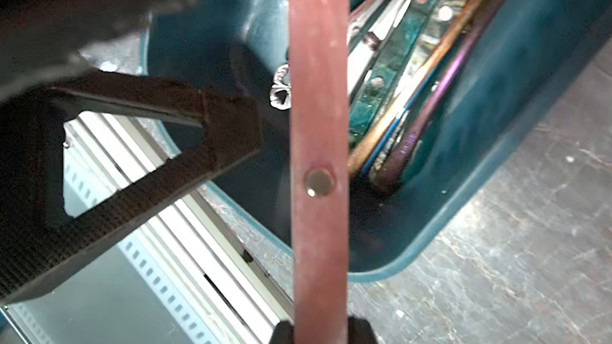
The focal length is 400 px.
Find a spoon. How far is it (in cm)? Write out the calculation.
Pixel: (318, 49)
Edges: (290, 160), (347, 159)
Span in pixels = √((347 - 290)² + (160 - 159)²) = 57 px
Actual span ≈ 1.1 cm
Distance from the camera = focal length × actual span / span in pixels = 400 × 1.1 / 57 = 7.7 cm
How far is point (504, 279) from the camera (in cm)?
22.6
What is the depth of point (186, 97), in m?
0.117
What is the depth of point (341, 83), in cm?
7.5
